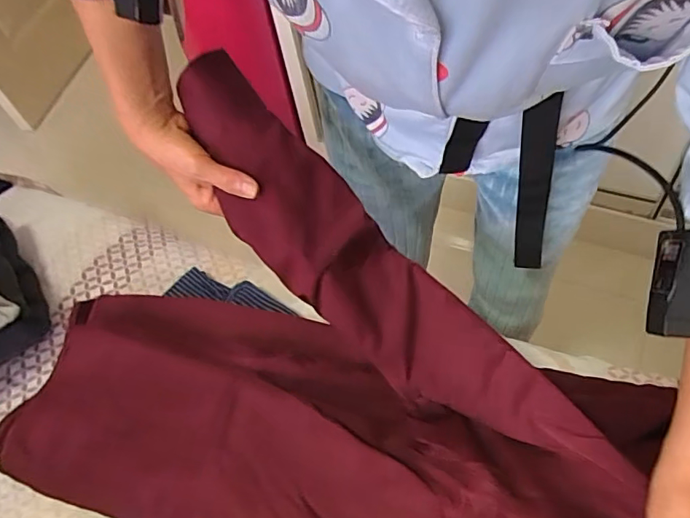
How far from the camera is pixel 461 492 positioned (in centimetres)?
45.6

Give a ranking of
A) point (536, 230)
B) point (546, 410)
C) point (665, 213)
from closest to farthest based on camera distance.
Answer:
1. point (546, 410)
2. point (536, 230)
3. point (665, 213)

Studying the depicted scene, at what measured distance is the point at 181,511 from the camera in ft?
1.647

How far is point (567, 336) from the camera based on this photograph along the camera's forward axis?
3.922 feet

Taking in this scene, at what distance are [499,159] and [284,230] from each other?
22.6 cm

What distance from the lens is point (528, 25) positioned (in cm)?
25.0

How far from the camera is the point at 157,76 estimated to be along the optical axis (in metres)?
0.489

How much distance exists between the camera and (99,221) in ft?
2.764

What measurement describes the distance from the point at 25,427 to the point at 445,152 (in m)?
0.522

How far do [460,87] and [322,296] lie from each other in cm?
26.8

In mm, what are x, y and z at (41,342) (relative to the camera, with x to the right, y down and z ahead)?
(-388, 111, 708)

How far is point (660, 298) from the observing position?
12.43 inches

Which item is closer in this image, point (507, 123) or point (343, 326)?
point (507, 123)

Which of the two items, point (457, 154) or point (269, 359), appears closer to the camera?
point (457, 154)

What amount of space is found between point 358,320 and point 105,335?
306mm

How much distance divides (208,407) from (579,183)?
1.587 feet

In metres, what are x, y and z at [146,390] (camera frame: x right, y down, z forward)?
(-0.216, 0.147, 0.587)

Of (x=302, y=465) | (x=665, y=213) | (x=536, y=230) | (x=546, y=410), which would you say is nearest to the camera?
(x=546, y=410)

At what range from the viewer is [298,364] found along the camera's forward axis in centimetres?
57.4

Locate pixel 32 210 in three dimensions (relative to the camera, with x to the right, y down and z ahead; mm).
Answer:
(-492, -73, 892)

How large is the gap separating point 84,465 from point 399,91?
49.0 centimetres

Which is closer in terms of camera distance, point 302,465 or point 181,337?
point 302,465

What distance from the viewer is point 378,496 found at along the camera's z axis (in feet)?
1.583
